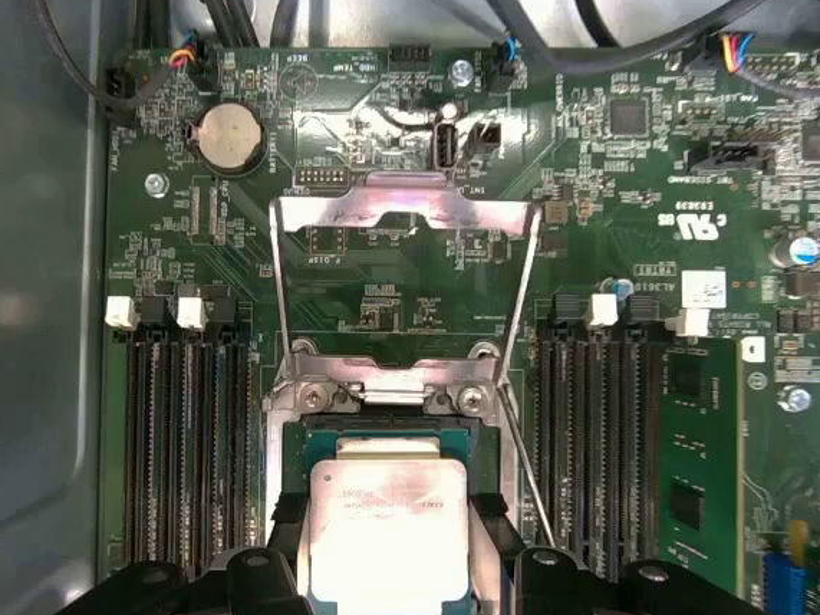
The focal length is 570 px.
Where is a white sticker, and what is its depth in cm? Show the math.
Location: (702, 286)
Edge pixels: (682, 289), (725, 289)
Size in the image = 725 - 682 = 43 px
True size ≈ 1.3 cm
Depth = focal length * true size / size in the image = 570 * 1.3 / 43 = 17.2 cm
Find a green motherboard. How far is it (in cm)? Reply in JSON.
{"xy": [668, 171], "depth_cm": 17.3}
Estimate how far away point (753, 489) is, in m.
0.169
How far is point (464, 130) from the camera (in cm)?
17.6
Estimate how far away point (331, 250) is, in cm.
17.6
